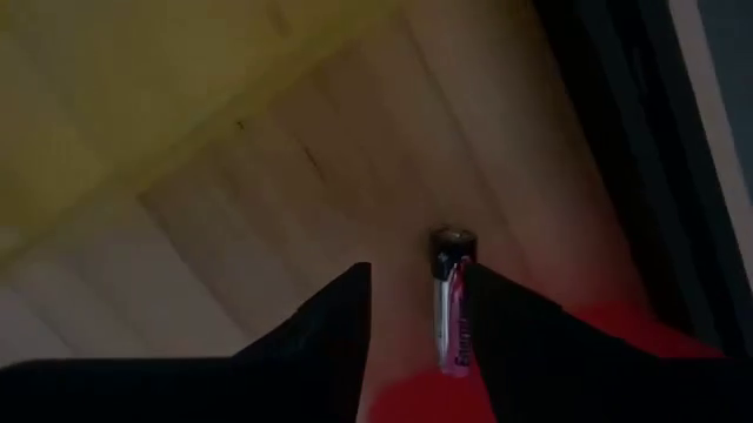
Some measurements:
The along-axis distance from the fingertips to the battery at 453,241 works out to 1.3 cm.
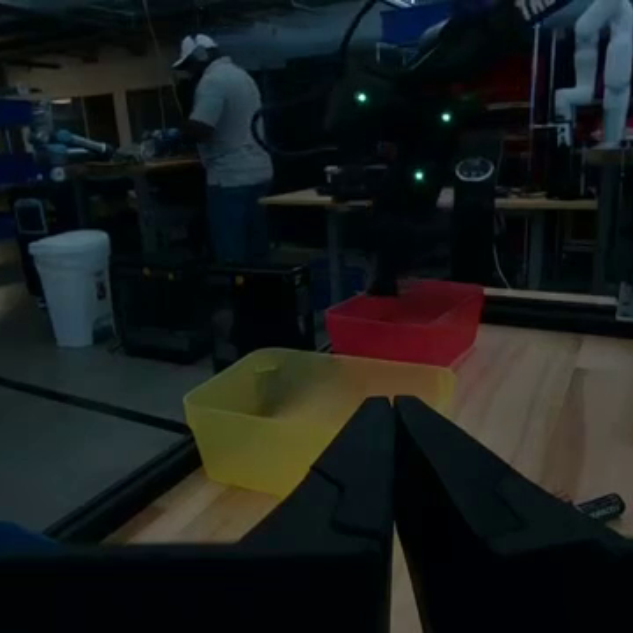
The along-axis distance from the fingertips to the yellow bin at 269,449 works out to 24.8 cm.
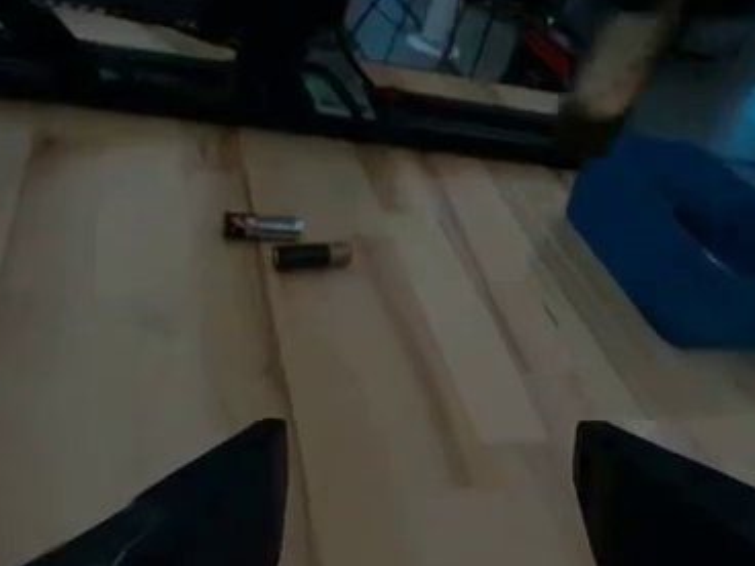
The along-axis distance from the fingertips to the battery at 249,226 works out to 30.0 cm.
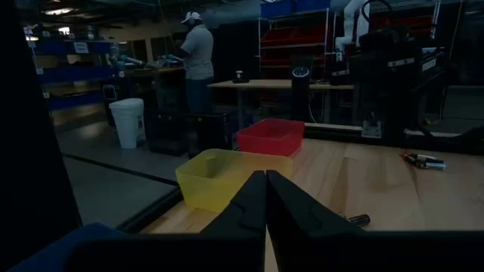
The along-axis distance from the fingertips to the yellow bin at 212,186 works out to 24.7 cm.
